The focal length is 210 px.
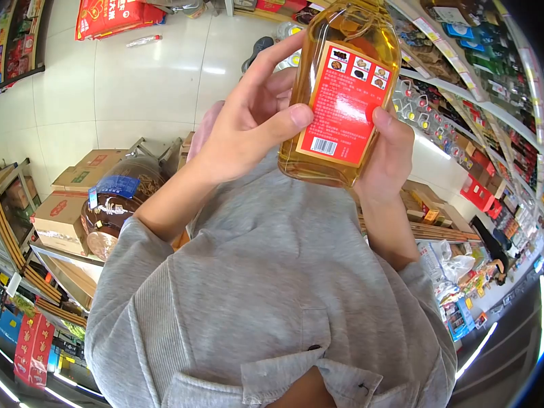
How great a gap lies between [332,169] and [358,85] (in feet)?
0.288

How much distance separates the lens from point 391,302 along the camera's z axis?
7.39 inches

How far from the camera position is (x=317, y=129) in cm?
15.4

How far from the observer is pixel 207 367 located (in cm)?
12.4

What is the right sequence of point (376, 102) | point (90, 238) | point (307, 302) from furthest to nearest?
point (90, 238) → point (307, 302) → point (376, 102)

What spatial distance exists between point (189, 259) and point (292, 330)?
0.122m

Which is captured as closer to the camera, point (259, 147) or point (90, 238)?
point (259, 147)

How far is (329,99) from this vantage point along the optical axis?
0.452ft

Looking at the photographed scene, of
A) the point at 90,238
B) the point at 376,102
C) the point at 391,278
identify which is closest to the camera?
the point at 376,102

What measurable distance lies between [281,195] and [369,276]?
0.170m

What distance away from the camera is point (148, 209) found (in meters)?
0.263

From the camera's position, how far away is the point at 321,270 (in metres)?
0.250

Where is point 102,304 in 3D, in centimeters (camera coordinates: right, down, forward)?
(-16.5, 10.0, 13.9)

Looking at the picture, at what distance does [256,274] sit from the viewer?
0.202 meters

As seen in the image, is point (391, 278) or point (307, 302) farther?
point (391, 278)

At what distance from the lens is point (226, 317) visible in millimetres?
157

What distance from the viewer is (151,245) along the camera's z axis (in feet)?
0.834

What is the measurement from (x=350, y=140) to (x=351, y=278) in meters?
0.166

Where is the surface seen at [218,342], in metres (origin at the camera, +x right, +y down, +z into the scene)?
(-0.042, 0.114, 0.142)

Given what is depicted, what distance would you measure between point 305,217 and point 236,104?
19.5 centimetres

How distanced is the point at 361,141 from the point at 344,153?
1.8cm

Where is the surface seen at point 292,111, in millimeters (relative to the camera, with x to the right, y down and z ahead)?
(16, -67, 142)
